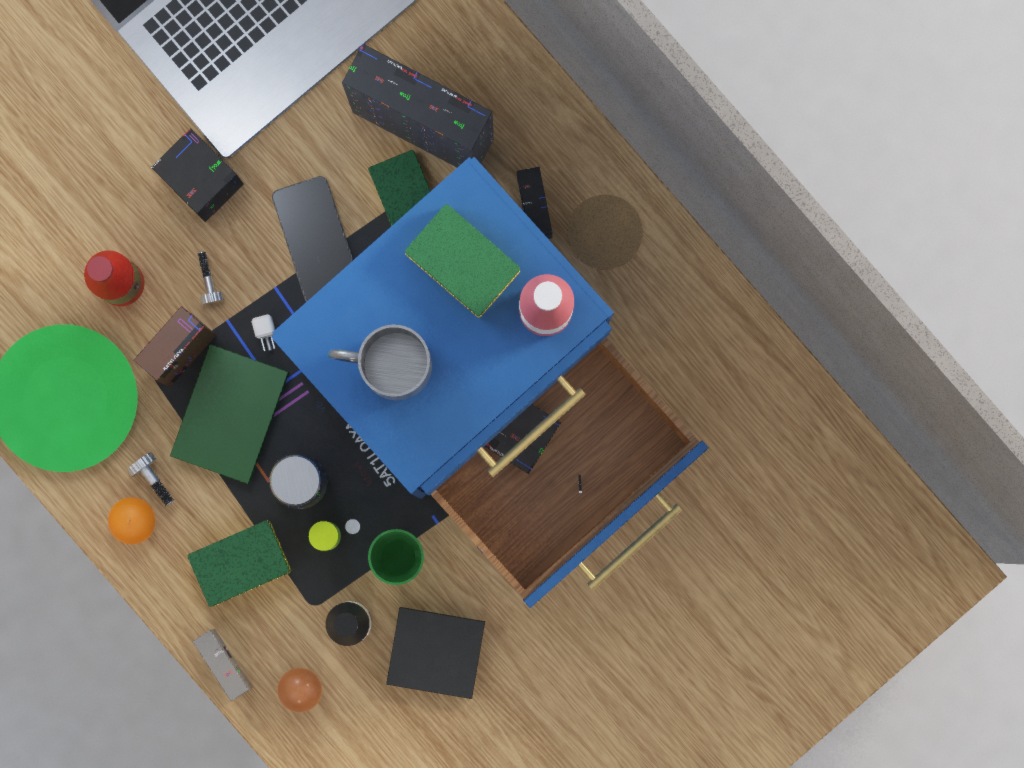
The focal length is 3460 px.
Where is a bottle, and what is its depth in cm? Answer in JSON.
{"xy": [546, 305], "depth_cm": 371.6}
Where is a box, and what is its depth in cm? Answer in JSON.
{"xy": [417, 108], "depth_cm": 412.5}
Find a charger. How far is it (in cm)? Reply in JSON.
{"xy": [264, 329], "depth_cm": 437.0}
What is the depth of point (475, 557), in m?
4.39
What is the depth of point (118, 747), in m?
5.05
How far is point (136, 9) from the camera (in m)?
4.40
